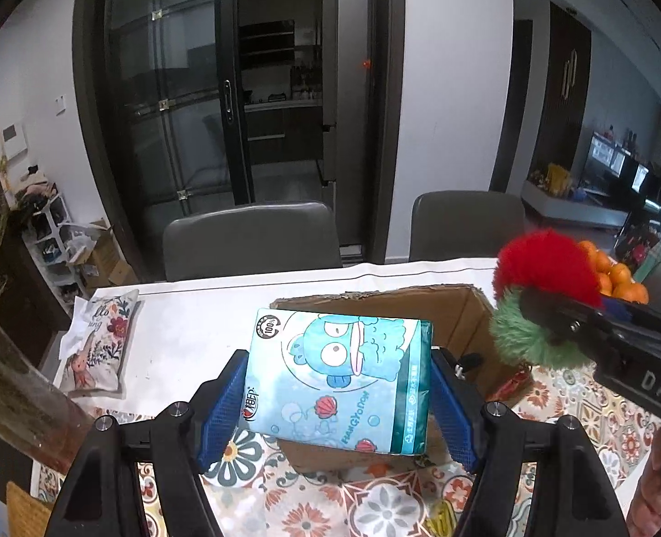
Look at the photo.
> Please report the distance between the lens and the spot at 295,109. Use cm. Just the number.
268.9
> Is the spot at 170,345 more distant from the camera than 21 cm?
yes
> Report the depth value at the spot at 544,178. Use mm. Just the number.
1940
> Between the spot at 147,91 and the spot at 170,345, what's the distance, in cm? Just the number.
128.8
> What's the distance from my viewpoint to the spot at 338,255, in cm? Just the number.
56.4
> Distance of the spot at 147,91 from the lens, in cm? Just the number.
93.7
